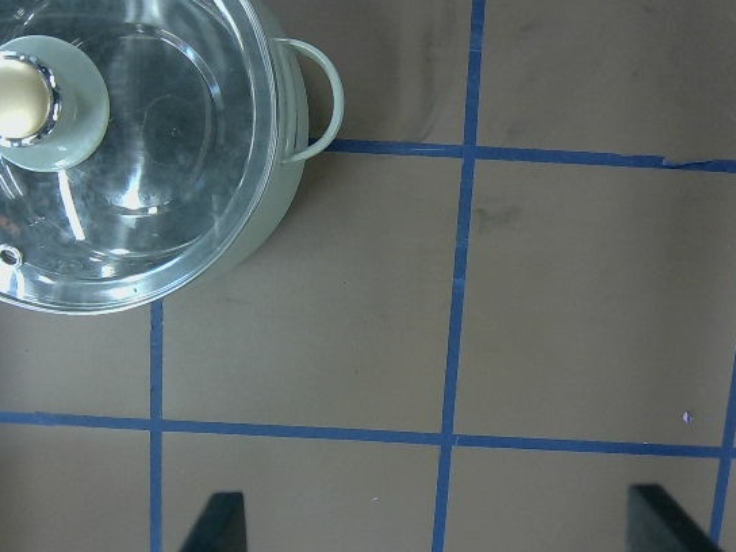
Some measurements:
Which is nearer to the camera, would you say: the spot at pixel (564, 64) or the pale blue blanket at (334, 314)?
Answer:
Not visible.
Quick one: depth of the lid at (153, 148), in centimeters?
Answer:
Around 39.5 cm.
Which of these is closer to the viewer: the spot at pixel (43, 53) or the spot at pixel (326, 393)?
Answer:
The spot at pixel (43, 53).
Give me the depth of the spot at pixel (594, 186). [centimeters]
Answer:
Around 48.6 cm.
